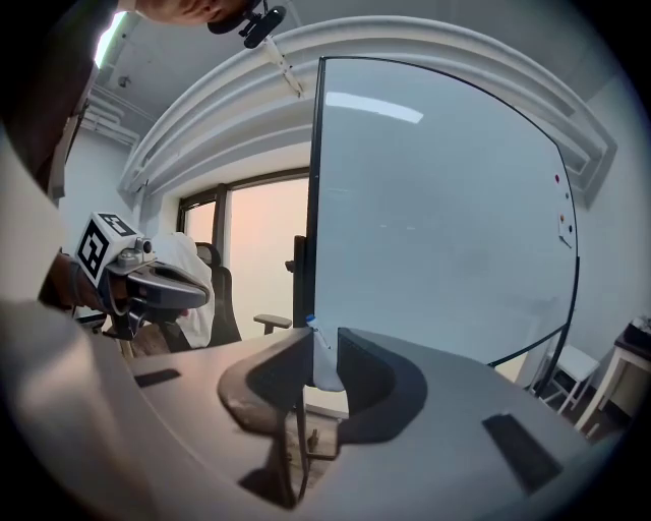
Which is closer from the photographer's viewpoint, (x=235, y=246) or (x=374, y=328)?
(x=374, y=328)

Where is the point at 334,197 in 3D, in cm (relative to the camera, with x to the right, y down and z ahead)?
(1.5, -10.9, 27.5)

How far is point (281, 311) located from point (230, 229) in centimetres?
99.2

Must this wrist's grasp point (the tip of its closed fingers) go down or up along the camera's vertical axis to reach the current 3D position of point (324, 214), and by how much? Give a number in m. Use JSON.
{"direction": "up", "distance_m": 0.131}

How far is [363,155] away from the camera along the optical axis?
0.268 m

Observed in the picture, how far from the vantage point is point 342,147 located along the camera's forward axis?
0.889 ft

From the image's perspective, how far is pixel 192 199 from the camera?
1.525 metres

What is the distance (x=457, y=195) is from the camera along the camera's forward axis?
0.254 meters

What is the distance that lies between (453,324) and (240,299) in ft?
5.524

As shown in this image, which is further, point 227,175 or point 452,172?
point 227,175

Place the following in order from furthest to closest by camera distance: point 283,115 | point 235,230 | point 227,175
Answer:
point 235,230 → point 227,175 → point 283,115

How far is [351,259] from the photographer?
0.901 ft

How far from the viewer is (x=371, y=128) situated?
26.5cm

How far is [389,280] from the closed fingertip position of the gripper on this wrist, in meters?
0.205

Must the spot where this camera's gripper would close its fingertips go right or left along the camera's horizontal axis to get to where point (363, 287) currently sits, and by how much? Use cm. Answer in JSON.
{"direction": "right", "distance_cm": 7.6}

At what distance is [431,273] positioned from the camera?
26.3 centimetres

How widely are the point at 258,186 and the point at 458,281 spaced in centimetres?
158.4

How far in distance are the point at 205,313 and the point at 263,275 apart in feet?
2.349

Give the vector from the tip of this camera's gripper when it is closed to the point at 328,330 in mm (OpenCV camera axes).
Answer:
(11, 90, 173)

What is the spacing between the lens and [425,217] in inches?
10.30

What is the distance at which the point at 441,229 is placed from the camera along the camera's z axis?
0.851 feet

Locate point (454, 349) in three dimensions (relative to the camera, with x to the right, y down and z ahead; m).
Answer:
(0.294, 0.214, 0.259)

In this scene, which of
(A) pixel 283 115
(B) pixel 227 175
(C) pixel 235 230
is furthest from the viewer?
(C) pixel 235 230

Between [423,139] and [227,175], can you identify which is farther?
[227,175]

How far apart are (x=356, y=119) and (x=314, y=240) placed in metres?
0.284

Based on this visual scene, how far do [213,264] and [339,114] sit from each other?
3.298 feet

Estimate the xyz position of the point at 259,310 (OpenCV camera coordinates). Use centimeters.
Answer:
(-64.0, 52.9, 137.7)
